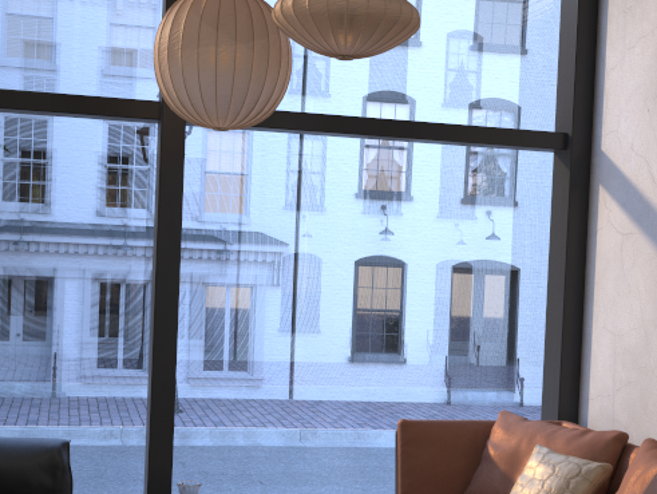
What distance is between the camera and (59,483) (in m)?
4.62

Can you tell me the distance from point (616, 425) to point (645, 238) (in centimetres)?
81

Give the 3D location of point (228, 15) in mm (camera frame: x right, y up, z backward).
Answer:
(-321, 747, -3896)

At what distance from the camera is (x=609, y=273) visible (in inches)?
200

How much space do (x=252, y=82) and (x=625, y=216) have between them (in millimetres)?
1877

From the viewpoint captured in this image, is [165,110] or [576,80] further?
[576,80]

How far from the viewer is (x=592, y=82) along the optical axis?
533 centimetres

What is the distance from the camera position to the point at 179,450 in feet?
16.9

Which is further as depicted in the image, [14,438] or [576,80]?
[576,80]

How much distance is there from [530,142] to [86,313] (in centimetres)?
209

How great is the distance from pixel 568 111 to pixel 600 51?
0.30 metres

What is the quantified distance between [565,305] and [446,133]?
947mm

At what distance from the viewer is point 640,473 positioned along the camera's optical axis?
4046mm

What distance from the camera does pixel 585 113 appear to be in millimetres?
5329

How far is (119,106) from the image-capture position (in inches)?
195

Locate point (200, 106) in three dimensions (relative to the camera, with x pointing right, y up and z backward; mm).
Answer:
(-419, 460, -3951)

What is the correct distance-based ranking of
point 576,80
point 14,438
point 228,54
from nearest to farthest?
point 228,54 < point 14,438 < point 576,80

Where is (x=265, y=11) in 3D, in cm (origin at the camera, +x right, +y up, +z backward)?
(-21, 78, -399)

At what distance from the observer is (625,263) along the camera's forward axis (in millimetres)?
4941

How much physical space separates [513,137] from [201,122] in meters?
1.79

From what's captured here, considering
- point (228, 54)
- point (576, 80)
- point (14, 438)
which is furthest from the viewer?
point (576, 80)

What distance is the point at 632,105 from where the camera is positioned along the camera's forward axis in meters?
4.96
